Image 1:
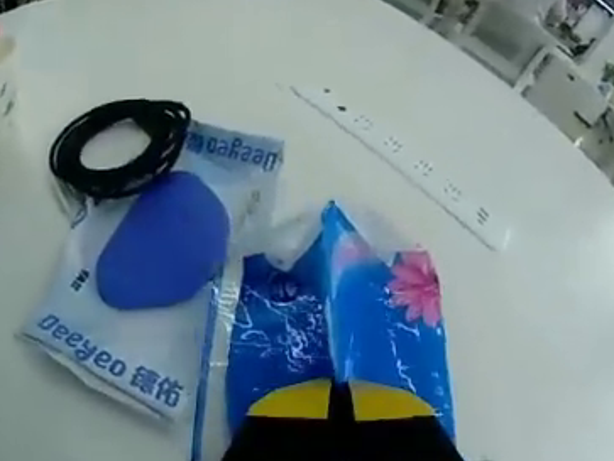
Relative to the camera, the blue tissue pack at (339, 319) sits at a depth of 12.2 cm.
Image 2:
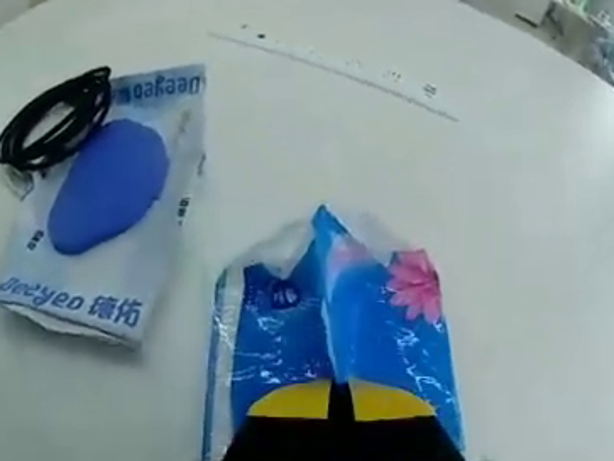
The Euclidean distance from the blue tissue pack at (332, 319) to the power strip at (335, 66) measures 29.7 cm.
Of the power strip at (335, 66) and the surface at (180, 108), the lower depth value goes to the surface at (180, 108).
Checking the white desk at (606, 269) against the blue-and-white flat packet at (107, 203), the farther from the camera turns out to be the white desk.
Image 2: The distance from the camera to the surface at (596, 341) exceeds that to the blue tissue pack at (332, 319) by 6.4 cm.
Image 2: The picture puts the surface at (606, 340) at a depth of 18.7 cm.
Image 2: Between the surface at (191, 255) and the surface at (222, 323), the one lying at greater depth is the surface at (191, 255).
